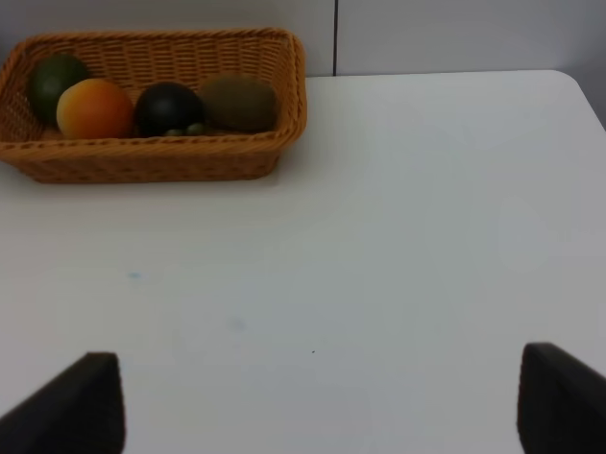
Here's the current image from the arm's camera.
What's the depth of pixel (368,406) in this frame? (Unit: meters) Roughly 0.393 meters from the viewpoint.
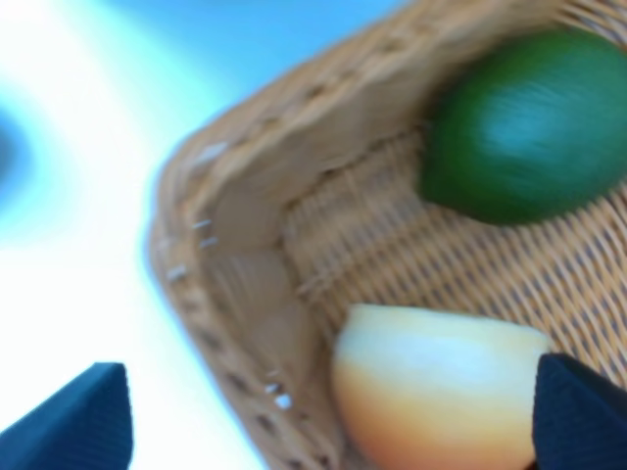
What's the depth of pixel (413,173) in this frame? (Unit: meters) Roughly 0.223 meters from the viewpoint.
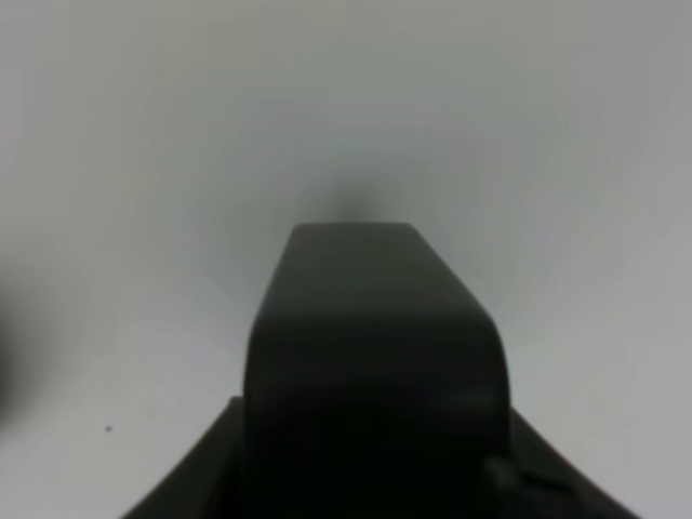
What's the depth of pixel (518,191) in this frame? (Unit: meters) Roughly 0.218 meters from the viewpoint.
